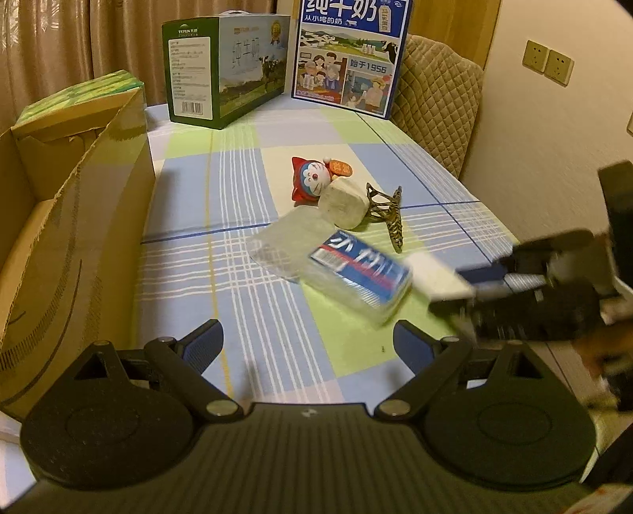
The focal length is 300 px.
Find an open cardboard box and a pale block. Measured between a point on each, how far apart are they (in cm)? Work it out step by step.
Open cardboard box: at (79, 222), depth ≈ 13.4 cm
Pale block: at (343, 204), depth ≈ 30.1 cm
Gap in the image plane ≈ 17.4 cm
Depth gap = 30.1 - 13.4 = 16.7 cm
Straight-line distance = √(gap in the image plane² + depth gap²) = √(17.4² + 16.7²) = 24.1 cm
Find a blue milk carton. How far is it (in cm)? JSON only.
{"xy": [352, 51], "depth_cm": 49.5}
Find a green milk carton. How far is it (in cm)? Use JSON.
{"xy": [221, 67], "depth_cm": 38.8}
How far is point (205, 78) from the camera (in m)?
0.400
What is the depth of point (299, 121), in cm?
51.2
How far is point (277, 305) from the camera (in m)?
0.240
